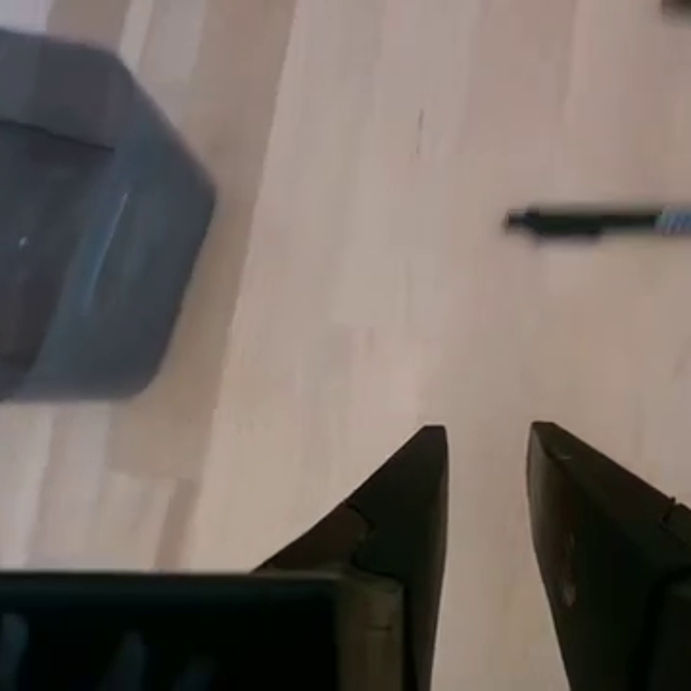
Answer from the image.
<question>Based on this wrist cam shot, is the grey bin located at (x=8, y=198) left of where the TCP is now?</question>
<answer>Yes</answer>
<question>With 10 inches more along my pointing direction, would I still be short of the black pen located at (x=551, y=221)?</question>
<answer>No</answer>
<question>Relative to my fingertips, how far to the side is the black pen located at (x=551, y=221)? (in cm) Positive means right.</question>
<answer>+4.8</answer>
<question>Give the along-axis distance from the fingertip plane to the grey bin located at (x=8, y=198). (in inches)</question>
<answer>9.2</answer>
